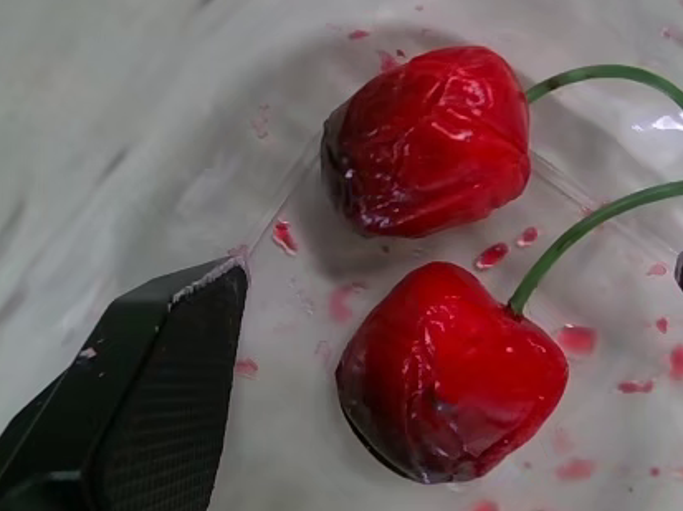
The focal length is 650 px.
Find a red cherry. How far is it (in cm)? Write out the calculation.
Position in the image: (450, 379)
Opposite edges: (366, 318), (523, 444)
Apparent size = √((523 - 366)² + (444 - 318)²) = 201 px
Real size ≈ 3.0 cm
Depth = focal length × real size / apparent size = 650 × 3.0 / 201 = 9.7 cm
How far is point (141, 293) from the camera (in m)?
0.08
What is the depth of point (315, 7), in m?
0.10
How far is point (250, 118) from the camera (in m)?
0.10
